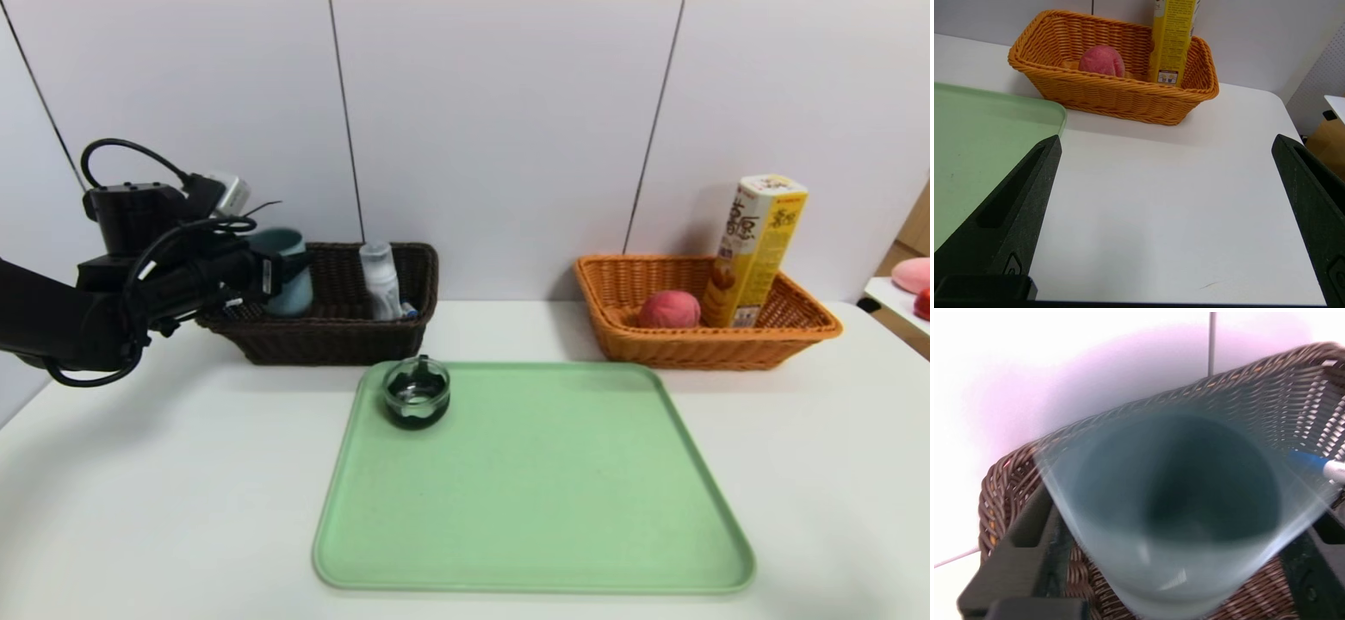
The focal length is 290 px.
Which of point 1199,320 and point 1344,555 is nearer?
point 1344,555

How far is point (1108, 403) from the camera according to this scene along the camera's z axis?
20.6cm

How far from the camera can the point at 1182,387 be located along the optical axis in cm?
21.9

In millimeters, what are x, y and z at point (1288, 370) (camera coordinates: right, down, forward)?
(120, -77, 229)

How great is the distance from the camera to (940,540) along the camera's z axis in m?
0.242

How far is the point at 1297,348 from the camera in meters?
0.230

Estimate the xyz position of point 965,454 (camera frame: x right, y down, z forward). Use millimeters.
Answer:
(-116, -8, 193)

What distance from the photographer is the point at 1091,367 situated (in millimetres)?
181

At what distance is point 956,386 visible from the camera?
0.526ft

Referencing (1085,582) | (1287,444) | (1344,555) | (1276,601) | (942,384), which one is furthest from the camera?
(1287,444)

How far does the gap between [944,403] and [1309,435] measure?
29.2cm

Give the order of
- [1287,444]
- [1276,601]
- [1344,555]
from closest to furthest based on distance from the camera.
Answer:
[1344,555]
[1276,601]
[1287,444]

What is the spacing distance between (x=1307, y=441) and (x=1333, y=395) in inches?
1.96

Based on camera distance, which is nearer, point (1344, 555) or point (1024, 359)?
point (1344, 555)

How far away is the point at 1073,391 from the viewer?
0.188 m

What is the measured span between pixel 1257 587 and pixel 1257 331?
185 mm

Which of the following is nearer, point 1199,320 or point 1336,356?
point 1199,320

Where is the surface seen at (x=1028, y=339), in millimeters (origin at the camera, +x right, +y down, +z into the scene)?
(-60, -69, 156)

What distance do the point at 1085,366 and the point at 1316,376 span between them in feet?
0.634

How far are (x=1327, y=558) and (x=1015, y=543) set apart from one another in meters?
0.089

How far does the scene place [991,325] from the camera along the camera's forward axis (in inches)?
5.72

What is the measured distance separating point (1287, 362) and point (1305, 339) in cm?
2.5

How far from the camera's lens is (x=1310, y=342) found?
23.1 centimetres
